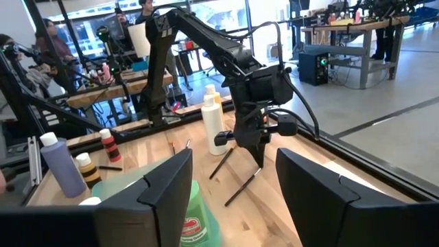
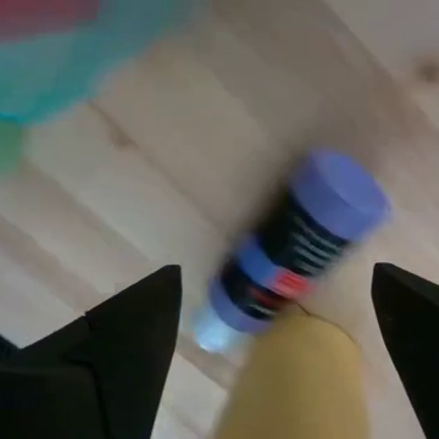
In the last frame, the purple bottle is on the right.
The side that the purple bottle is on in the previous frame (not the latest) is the left.
